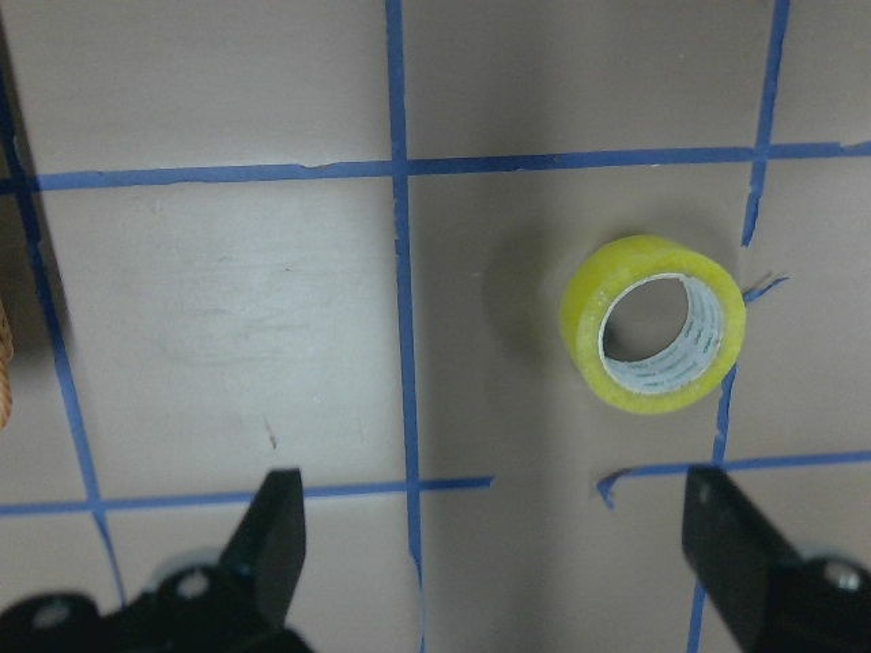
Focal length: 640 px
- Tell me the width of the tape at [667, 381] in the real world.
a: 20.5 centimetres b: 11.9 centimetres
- b: 11.9 centimetres
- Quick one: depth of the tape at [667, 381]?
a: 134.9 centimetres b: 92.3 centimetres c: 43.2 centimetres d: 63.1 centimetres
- c: 43.2 centimetres
